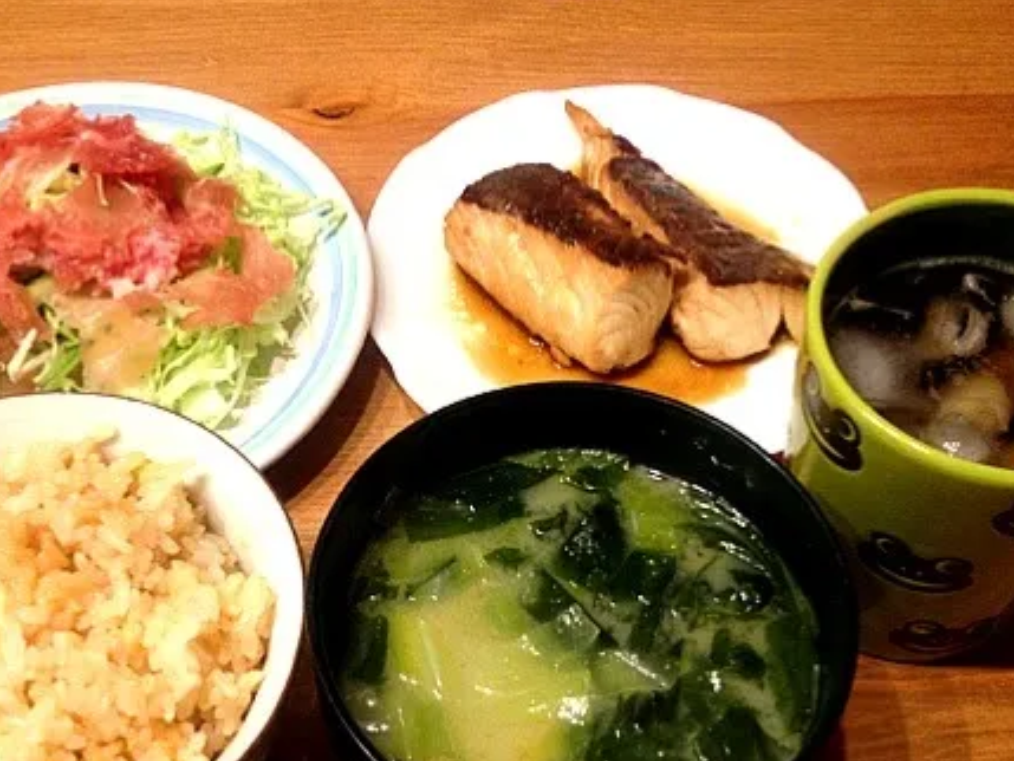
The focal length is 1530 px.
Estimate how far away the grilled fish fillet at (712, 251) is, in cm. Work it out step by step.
Edges: (565, 111), (808, 282)
Actual size ~ 8.5 cm
Apparent size = sqrt((808 - 565)**2 + (282 - 111)**2) = 297 px
Depth = focal length * actual size / apparent size = 1530 * 8.5 / 297 = 43.8 cm
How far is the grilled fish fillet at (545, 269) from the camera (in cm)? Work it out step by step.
Edges: (462, 191), (654, 350)
Actual size ~ 7.1 cm
Apparent size = sqrt((654 - 462)**2 + (350 - 191)**2) = 249 px
Depth = focal length * actual size / apparent size = 1530 * 7.1 / 249 = 43.6 cm
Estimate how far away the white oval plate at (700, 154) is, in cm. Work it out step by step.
Edges: (368, 213), (866, 210)
Actual size ~ 15.7 cm
Apparent size = sqrt((866 - 368)**2 + (213 - 210)**2) = 498 px
Depth = focal length * actual size / apparent size = 1530 * 15.7 / 498 = 48.2 cm
